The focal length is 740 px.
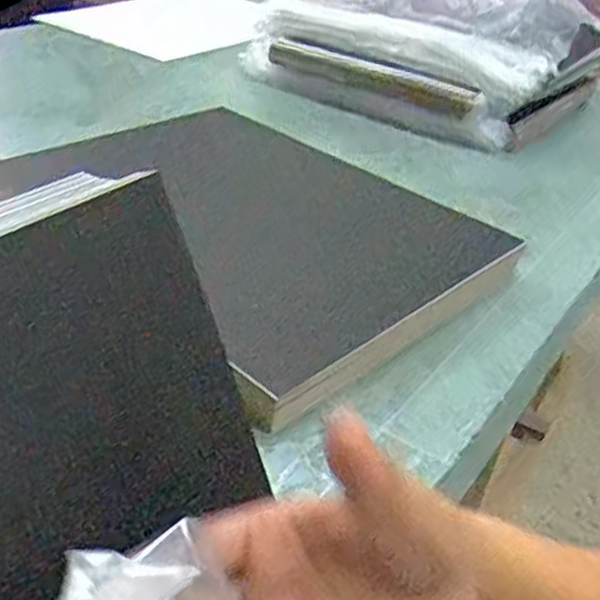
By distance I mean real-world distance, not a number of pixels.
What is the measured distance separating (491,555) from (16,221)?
232 mm

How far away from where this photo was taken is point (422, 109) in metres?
1.119

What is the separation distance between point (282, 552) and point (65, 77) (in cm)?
117.5

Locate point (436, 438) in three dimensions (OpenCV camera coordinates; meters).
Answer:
(0.112, 0.113, 0.600)

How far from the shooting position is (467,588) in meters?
0.269

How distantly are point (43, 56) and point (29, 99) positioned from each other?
206mm

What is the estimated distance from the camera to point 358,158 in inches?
44.07

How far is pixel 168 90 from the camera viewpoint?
1247 mm

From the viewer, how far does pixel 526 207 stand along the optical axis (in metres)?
1.030

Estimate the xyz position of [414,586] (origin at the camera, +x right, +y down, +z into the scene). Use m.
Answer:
(0.041, 0.103, 0.266)

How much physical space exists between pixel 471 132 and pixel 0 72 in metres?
0.829

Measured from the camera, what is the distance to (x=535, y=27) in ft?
3.838

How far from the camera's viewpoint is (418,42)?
1109mm

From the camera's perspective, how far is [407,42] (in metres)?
1.128

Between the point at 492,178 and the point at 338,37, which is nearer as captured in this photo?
the point at 492,178

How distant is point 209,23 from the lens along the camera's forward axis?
1796 millimetres

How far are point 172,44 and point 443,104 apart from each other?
0.973m

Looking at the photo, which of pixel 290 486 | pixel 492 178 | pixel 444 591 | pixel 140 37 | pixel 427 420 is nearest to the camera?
pixel 444 591

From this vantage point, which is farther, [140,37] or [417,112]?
[140,37]

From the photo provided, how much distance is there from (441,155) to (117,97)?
0.544 meters

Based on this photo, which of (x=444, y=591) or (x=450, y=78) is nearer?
(x=444, y=591)

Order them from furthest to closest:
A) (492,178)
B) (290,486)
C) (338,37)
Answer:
(338,37) > (492,178) > (290,486)

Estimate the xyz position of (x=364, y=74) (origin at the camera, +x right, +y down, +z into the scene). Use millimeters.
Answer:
(104, -363, 1180)
